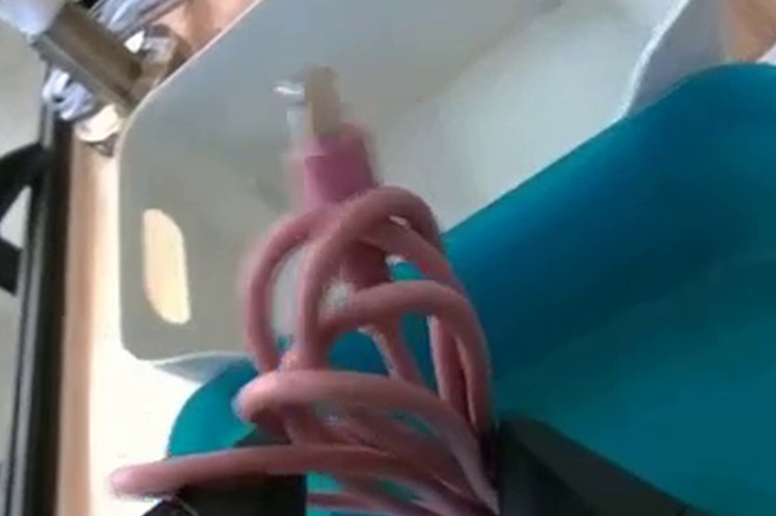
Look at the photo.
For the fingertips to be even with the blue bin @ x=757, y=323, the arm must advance 9 cm.
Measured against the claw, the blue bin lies right.
